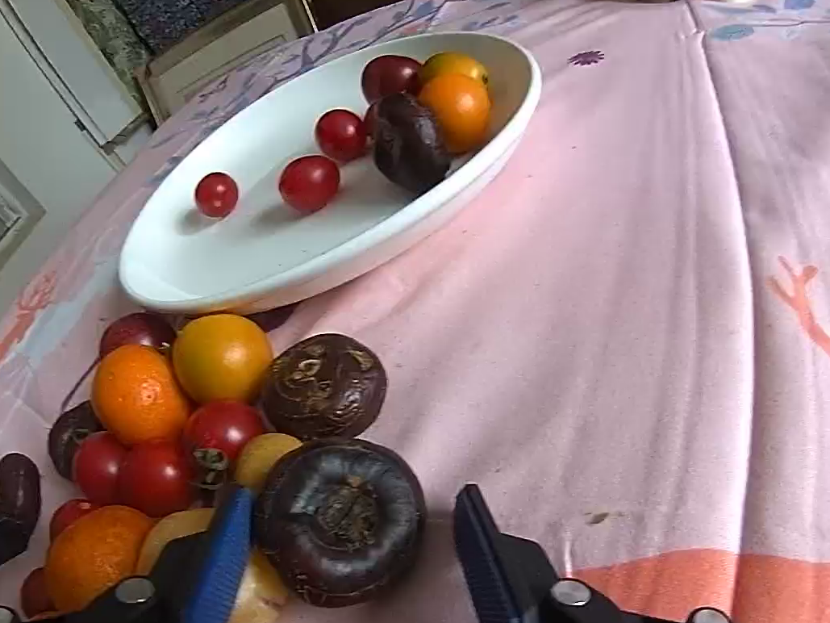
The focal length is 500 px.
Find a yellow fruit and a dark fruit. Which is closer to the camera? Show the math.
Yellow fruit: pixel (220, 351), depth ≈ 17.4 cm
Dark fruit: pixel (341, 508), depth ≈ 11.6 cm
Depths: 11.6 < 17.4
Answer: dark fruit
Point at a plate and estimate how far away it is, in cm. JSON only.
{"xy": [264, 257], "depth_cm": 24.2}
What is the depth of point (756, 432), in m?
0.097
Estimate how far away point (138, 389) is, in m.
0.174
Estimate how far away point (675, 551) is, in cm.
9.2
